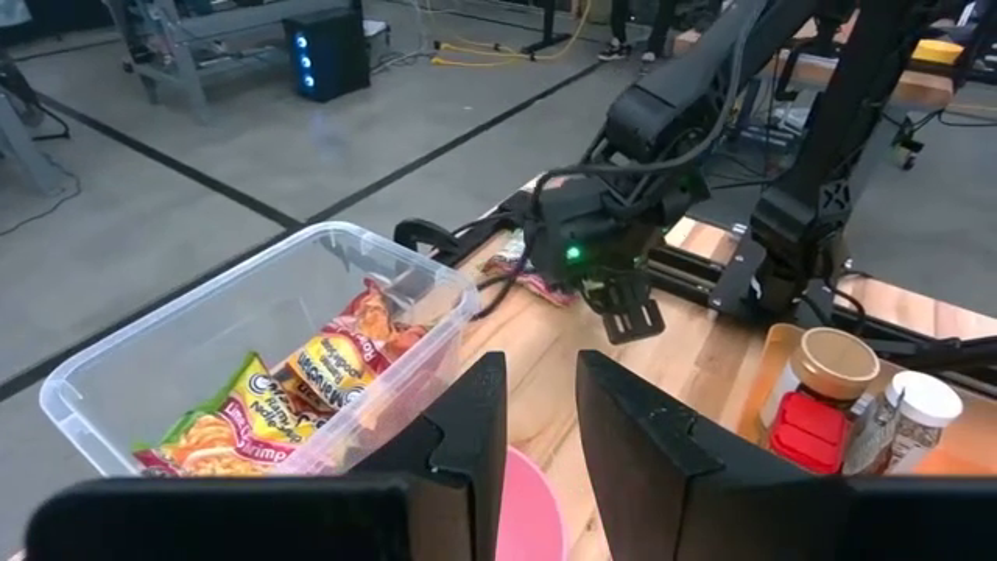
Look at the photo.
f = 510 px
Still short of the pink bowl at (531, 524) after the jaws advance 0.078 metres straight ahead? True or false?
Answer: True.
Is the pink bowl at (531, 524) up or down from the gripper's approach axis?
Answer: Down.
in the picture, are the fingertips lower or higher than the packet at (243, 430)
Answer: Higher.
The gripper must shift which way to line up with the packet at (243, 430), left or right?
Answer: Left.
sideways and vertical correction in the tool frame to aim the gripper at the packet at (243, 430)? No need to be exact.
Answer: Left: 20 centimetres, then down: 17 centimetres.
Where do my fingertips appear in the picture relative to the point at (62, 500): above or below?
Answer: Above.
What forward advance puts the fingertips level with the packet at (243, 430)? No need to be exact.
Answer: 22 centimetres.
